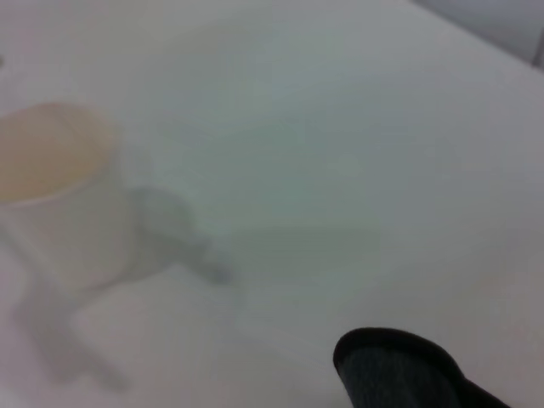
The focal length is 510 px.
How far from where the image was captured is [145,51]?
17.84 inches

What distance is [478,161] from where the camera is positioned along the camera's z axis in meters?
0.35

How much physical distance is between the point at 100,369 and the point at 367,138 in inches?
8.94

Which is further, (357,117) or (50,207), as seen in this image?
(357,117)

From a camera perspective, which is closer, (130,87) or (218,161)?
(218,161)

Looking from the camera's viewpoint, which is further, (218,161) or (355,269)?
(218,161)

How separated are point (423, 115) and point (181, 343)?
0.24 metres

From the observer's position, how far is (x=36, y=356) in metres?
0.27

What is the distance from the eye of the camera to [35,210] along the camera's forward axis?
23.5 centimetres

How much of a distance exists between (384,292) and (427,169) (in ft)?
0.34

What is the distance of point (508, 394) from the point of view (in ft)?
0.81

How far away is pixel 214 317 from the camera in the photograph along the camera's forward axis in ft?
0.92

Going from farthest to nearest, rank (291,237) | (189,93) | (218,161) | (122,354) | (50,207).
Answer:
(189,93) > (218,161) > (291,237) > (122,354) > (50,207)

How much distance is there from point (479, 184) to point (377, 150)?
2.75 inches

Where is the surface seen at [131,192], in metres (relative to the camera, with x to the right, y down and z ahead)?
(-0.097, -0.009, 0.344)

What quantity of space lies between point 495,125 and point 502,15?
0.393ft

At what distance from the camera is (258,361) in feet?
0.86

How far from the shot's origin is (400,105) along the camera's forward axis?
1.279 ft

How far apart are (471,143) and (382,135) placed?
0.197 feet

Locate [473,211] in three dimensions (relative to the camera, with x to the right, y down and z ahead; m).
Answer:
(0.121, 0.004, 0.320)

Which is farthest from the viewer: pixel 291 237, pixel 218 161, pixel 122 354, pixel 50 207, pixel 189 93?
pixel 189 93

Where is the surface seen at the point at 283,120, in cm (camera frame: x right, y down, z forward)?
(0.4, -6.4, 38.5)

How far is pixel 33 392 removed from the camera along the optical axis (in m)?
0.26
